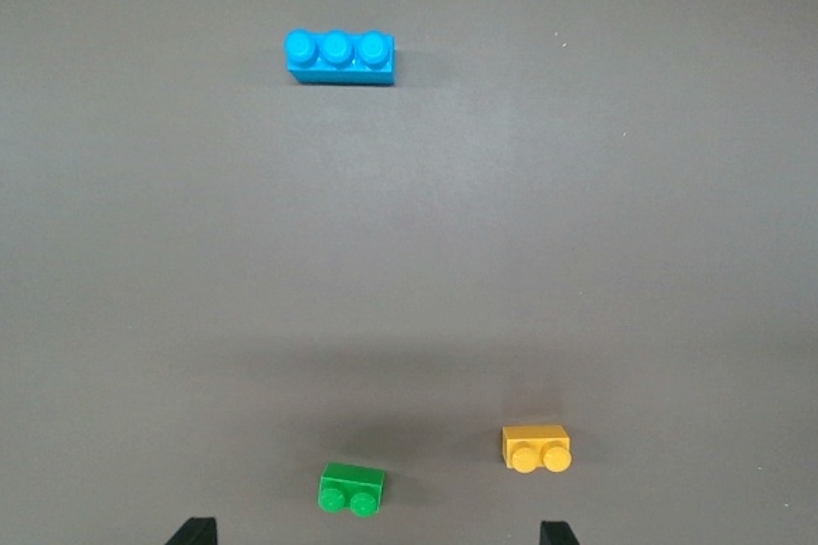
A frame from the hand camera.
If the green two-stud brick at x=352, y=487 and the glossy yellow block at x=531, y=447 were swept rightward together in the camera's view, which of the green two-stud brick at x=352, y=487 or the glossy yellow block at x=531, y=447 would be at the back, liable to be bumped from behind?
The green two-stud brick

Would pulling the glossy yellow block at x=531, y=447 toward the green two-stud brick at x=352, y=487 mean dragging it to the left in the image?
Yes

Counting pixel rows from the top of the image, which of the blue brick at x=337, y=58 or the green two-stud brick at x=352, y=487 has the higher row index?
The green two-stud brick

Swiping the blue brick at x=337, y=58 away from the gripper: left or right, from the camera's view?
Left

